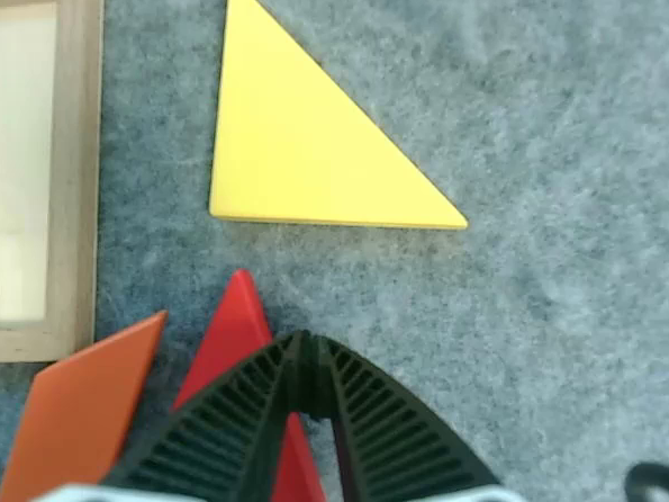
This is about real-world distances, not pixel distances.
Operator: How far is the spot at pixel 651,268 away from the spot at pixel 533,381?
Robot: 4.1cm
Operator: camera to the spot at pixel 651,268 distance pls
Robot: 12.8cm
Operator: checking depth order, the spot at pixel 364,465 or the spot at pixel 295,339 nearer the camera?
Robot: the spot at pixel 364,465
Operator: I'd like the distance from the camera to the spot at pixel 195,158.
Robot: 14.9cm
